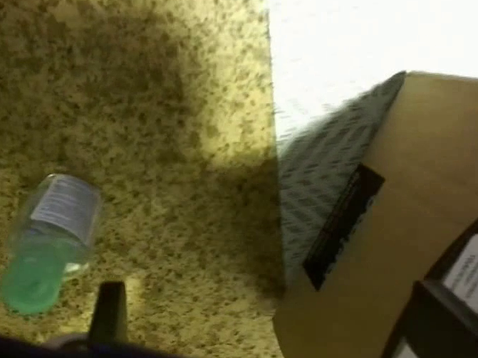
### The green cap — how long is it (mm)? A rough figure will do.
~33 millimetres

